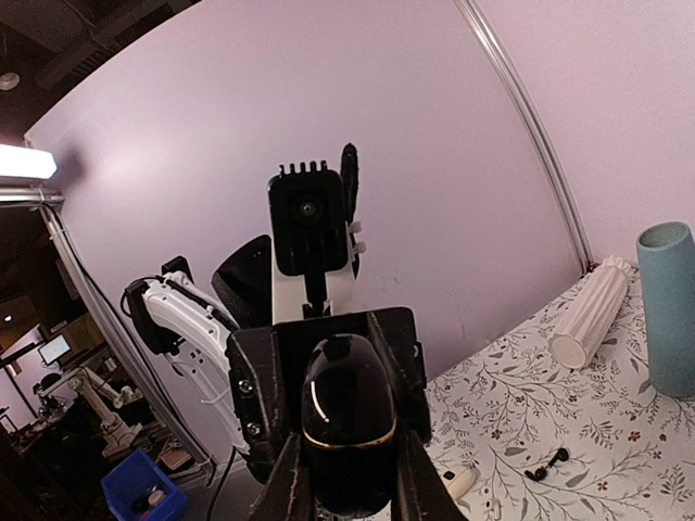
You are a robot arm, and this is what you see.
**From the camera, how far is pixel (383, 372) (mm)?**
88

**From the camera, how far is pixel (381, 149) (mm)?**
706

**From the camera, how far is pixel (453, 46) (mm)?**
689

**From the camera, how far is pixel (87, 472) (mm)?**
2594

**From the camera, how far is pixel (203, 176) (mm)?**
675

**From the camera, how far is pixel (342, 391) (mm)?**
80

